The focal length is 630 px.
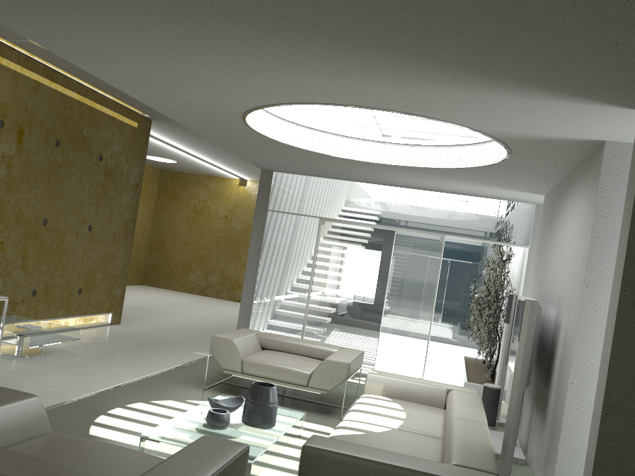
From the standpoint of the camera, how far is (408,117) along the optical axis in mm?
5950

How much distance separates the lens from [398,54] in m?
3.45

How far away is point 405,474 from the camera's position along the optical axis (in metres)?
3.12

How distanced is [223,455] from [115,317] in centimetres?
744

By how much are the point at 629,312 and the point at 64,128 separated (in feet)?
22.5

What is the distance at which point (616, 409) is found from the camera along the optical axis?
3531 mm

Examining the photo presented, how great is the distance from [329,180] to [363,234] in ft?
3.07

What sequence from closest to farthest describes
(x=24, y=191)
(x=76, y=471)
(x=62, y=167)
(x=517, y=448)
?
(x=76, y=471), (x=517, y=448), (x=24, y=191), (x=62, y=167)

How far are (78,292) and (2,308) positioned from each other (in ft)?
5.08

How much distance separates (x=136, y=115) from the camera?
9568 millimetres

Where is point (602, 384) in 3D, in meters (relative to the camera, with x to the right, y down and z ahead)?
(1.63, 0.84, 3.61)

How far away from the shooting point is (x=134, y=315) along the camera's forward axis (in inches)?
439

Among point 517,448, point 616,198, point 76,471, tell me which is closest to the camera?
point 76,471

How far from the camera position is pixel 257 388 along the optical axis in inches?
187

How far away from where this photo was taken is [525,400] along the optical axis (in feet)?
21.6

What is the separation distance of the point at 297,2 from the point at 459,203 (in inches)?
242

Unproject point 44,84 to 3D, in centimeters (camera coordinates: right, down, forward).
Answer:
(-325, -182, 743)

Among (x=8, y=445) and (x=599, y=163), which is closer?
(x=8, y=445)

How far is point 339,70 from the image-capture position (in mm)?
3887

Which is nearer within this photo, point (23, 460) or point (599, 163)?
point (23, 460)

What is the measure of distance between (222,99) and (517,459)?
13.3 feet

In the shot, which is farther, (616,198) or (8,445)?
(616,198)

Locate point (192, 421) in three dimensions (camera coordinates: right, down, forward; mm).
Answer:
(-927, 1358, 4594)
